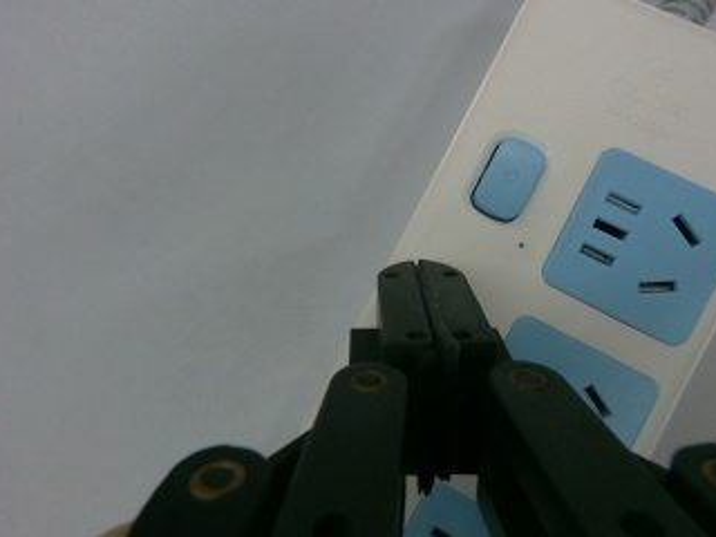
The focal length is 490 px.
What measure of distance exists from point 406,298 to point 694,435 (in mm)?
99

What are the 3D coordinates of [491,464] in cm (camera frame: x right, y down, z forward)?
(2.0, 3.0, 7.2)

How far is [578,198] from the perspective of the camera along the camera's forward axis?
0.348 ft

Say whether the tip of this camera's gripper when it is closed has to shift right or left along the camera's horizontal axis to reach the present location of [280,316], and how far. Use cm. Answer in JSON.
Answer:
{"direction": "left", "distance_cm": 3.8}

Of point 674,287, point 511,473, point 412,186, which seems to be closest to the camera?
point 511,473

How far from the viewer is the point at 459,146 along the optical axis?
111mm

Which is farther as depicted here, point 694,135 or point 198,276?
point 198,276

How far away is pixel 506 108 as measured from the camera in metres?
0.110

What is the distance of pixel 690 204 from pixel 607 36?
42 millimetres

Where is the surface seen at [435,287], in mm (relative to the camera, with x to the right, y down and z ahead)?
(14, 3, 86)

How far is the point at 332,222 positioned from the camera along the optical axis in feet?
0.477

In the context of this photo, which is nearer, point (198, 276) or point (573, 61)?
point (573, 61)

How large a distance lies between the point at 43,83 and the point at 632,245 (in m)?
0.183

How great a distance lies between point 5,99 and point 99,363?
0.094m

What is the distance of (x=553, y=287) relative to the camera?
0.348 ft

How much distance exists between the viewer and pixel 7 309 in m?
0.159

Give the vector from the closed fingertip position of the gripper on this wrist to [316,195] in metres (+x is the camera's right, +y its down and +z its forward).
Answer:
(-0.027, -0.028, 0.034)

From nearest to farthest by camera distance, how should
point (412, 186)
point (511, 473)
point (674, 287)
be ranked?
point (511, 473) < point (674, 287) < point (412, 186)

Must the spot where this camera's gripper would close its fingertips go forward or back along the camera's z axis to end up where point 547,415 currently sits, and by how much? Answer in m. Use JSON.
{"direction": "back", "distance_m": 0.050}

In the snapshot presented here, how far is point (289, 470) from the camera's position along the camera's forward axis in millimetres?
65

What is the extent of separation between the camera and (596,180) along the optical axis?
0.347 ft

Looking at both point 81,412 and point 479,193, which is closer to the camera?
point 479,193

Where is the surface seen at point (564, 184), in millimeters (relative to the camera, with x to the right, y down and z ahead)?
(47, -19, 107)

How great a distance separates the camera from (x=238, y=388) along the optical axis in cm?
14.7

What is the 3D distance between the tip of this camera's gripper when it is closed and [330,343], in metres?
0.042

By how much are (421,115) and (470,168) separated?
0.040 meters
